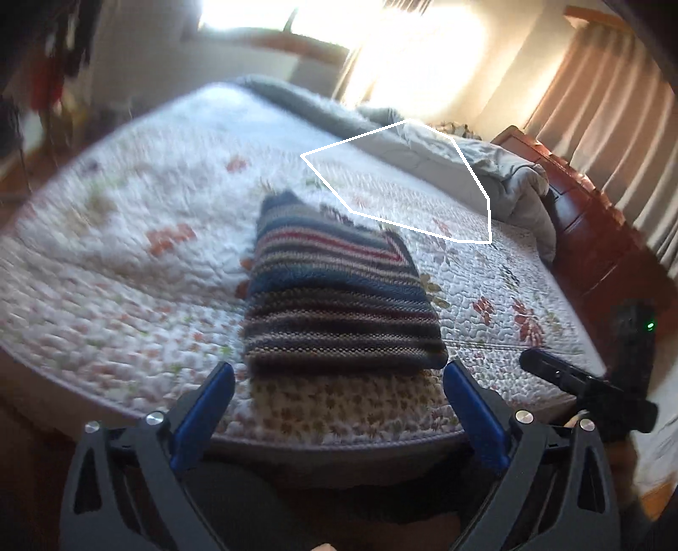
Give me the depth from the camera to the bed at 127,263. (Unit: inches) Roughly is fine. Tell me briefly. The depth is 10 inches.
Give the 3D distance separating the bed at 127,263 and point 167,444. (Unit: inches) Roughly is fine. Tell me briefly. Around 12 inches, point to point.
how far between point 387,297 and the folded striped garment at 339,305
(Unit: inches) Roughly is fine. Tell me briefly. Roughly 3 inches.
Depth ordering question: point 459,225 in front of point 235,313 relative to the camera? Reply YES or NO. NO.
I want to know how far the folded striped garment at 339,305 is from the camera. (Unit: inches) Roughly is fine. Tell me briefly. Estimated at 11 inches.
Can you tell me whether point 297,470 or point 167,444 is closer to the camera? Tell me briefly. Point 167,444.
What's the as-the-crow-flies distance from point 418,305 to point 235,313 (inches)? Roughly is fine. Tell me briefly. Looks like 9 inches.
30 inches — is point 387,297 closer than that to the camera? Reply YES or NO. YES.
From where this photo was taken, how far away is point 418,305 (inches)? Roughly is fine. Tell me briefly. Depth: 13 inches.
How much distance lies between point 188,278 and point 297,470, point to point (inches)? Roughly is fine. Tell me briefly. I get 10 inches.
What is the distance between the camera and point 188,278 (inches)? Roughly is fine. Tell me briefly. I'd estimate 11 inches.
